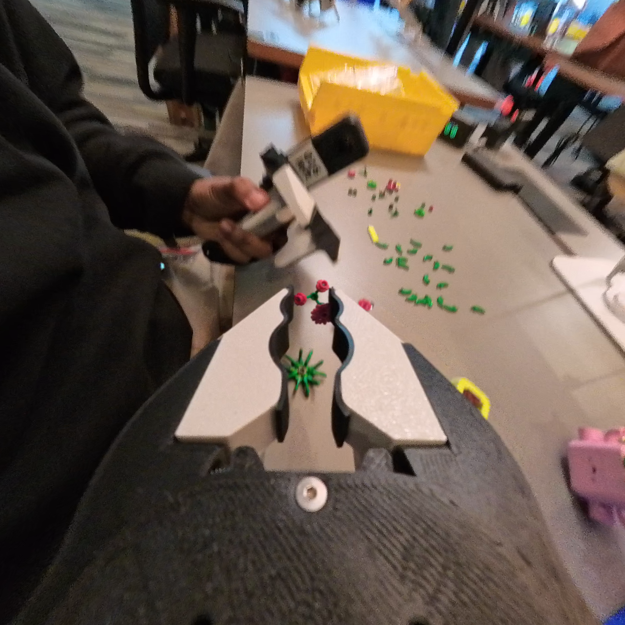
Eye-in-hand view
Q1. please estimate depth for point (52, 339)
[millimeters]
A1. Maybe 163 millimeters.

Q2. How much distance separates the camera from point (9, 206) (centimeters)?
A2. Depth: 15.2 centimeters.

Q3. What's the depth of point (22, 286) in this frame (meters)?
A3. Looks like 0.143 meters.

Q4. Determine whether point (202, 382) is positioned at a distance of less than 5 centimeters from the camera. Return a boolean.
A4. False

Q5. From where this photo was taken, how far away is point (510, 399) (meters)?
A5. 0.282 meters or so.

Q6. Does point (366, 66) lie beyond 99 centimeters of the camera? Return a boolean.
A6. False

